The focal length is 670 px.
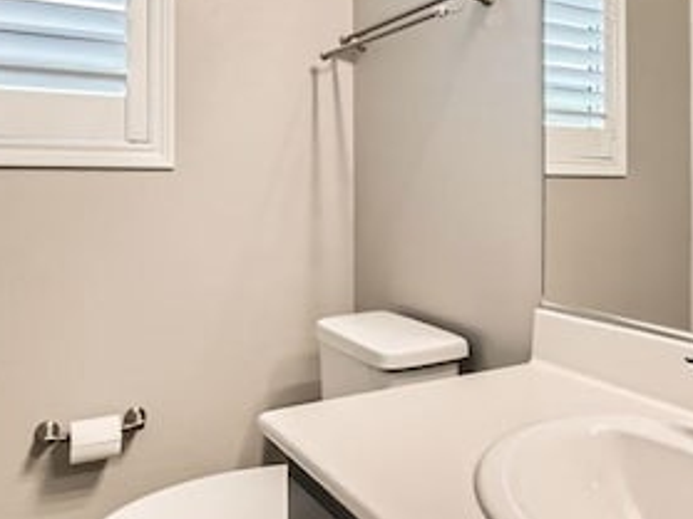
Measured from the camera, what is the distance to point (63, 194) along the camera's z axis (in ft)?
5.44

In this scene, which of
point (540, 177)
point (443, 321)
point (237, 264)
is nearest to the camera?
point (540, 177)

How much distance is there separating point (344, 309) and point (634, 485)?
1192 mm

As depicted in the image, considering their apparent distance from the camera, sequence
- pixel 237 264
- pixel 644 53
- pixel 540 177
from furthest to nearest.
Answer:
pixel 237 264
pixel 540 177
pixel 644 53

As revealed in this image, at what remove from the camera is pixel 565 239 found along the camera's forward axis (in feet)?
3.94

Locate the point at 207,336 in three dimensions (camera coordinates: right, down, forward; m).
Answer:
(-0.34, 0.18, 1.83)

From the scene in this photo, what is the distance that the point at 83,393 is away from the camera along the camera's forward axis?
1.73m

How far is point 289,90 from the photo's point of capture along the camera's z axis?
1.83 meters

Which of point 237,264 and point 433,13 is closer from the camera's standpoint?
point 433,13

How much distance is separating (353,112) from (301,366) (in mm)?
718

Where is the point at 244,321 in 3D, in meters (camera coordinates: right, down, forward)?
(-0.25, 0.15, 1.86)

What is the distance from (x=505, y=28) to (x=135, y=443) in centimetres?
131

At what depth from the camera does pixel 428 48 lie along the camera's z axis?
153 cm

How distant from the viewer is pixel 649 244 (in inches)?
41.6

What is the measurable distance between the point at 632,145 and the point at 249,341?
3.77 feet

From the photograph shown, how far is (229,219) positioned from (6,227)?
49 cm

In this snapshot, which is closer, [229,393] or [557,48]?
[557,48]

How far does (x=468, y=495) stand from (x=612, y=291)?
0.53m

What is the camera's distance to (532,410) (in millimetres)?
1008

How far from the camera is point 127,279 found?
173cm

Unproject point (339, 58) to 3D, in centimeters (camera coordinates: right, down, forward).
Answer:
(-1, -57, 187)

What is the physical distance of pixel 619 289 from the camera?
1105 mm

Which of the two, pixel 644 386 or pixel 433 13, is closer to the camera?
pixel 644 386
